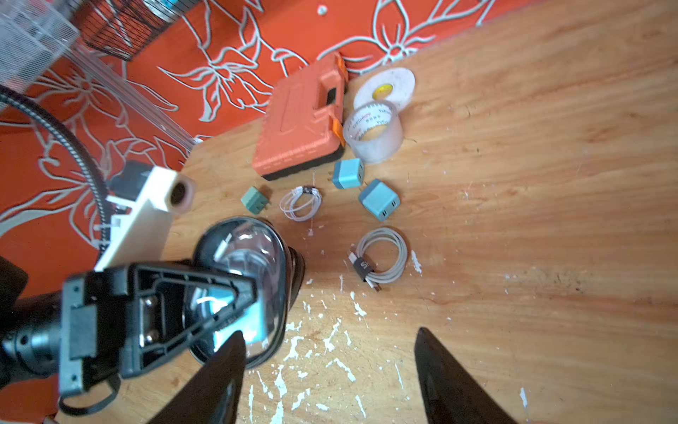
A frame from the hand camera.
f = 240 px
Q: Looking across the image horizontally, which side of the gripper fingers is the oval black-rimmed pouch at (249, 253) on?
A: left
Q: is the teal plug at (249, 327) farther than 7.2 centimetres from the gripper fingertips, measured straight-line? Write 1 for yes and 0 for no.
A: 1
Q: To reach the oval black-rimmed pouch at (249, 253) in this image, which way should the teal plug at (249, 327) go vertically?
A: up
